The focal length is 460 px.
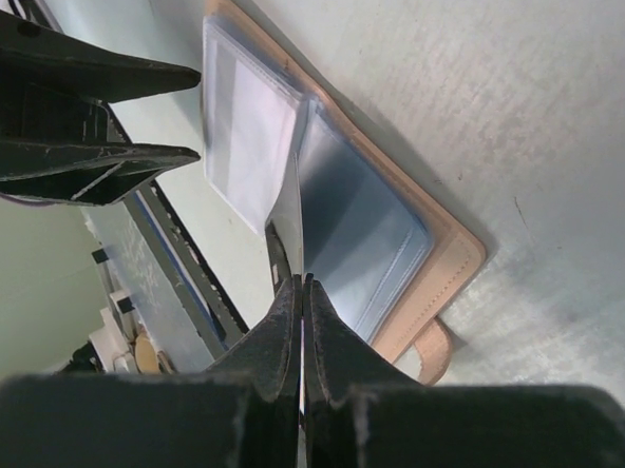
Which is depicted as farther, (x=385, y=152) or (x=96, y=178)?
(x=96, y=178)

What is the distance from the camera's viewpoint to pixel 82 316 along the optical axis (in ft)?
5.70

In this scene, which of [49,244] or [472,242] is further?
[49,244]

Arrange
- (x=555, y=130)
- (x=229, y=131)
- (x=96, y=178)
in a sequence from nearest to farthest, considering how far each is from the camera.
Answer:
(x=555, y=130)
(x=229, y=131)
(x=96, y=178)

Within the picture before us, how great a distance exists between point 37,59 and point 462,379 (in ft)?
0.76

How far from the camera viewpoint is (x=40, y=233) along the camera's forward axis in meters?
1.39

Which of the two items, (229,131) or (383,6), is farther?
(229,131)

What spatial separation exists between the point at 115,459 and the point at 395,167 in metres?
0.13

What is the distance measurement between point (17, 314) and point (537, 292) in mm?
1863

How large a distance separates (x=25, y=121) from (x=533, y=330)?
25.0 cm

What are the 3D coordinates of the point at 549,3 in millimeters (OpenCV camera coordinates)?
(49, -48, 94)

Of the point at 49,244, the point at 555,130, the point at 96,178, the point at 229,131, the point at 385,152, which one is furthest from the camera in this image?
the point at 49,244

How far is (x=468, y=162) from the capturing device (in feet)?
0.41

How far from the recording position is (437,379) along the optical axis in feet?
0.55

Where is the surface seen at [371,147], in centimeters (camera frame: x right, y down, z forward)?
(1.9, -2.8, 14.9)

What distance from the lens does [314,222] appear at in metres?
0.16

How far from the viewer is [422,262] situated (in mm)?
149

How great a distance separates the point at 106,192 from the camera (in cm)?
26.2

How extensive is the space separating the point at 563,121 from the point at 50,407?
0.355 feet

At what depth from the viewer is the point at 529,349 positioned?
0.13 metres

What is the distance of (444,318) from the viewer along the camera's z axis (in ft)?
0.52

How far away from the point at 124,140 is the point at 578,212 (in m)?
0.42

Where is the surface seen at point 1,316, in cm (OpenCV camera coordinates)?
(-109.2, 29.1, 157.1)
